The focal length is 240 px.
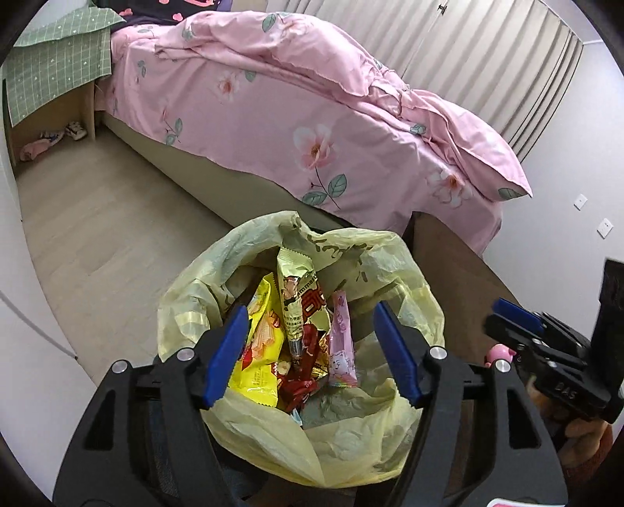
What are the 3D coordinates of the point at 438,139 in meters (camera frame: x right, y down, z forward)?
(0.279, -0.235, 0.422)

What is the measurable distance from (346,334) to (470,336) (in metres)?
0.15

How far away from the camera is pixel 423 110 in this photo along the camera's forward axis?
41.8cm

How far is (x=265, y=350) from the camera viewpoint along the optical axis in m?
0.20

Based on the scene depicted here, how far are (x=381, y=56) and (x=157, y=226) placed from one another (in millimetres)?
2196

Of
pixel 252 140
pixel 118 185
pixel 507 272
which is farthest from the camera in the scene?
pixel 507 272

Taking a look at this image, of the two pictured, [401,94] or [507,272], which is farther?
[507,272]

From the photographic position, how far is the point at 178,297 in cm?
15.4

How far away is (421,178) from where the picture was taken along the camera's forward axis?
1.457 feet

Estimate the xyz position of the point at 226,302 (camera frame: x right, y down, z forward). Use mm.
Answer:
(-67, 43, 183)

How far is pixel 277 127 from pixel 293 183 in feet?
0.48

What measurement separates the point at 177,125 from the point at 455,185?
0.83 meters

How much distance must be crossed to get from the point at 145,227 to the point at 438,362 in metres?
0.89

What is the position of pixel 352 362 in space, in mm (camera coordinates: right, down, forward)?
(47, 124, 237)

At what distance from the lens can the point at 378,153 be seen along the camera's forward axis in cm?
45.9

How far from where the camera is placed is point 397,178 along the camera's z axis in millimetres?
467

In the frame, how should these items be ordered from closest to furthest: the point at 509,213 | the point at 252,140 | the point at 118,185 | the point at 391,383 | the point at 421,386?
the point at 421,386 < the point at 391,383 < the point at 252,140 < the point at 118,185 < the point at 509,213

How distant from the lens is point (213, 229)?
80.6 centimetres

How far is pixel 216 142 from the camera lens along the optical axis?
0.61 metres

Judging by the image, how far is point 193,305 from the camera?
0.15m

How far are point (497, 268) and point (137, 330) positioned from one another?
6.296 feet

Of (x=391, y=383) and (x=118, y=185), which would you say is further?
(x=118, y=185)

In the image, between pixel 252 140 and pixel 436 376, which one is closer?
pixel 436 376
